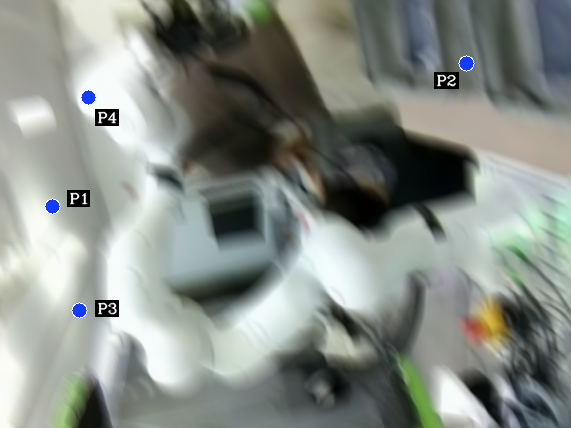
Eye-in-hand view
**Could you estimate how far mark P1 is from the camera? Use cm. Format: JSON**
{"estimate_cm": 426.3}

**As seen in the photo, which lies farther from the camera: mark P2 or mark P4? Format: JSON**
{"estimate": "mark P4"}

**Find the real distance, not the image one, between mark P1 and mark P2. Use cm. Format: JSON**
{"estimate_cm": 430.6}

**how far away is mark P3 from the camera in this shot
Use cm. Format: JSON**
{"estimate_cm": 422.9}

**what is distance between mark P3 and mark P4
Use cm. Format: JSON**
{"estimate_cm": 392.1}

